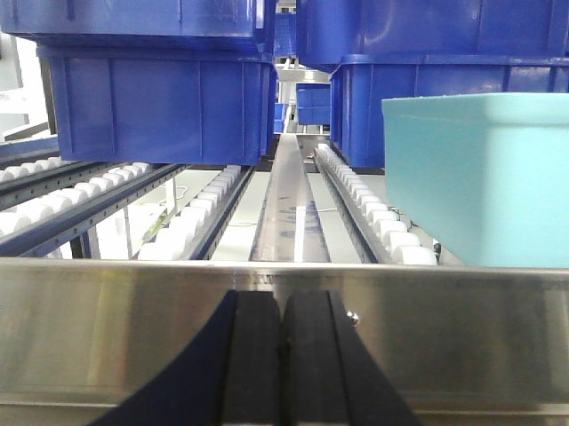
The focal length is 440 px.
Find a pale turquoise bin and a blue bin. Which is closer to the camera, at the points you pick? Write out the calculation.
Pale turquoise bin: at (476, 163), depth ≈ 26.1 cm
Blue bin: at (131, 104), depth ≈ 66.4 cm
Depths: 26.1 < 66.4
Answer: pale turquoise bin
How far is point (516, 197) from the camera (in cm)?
24.1
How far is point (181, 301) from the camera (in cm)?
20.9
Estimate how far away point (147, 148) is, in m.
0.687
